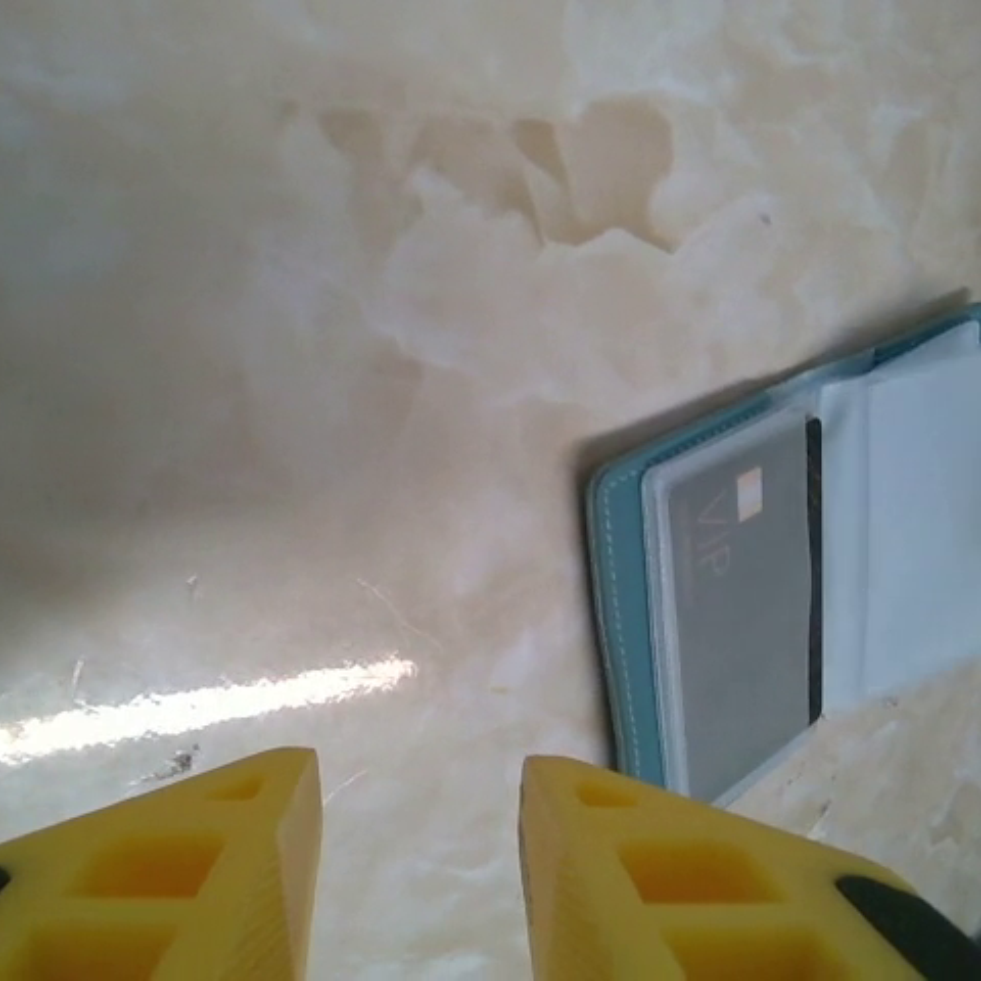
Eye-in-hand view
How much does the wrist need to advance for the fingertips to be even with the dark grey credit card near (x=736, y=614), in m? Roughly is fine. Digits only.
0.08
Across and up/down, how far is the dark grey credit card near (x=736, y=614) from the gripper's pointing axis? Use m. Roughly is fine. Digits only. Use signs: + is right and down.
0.07, 0.03
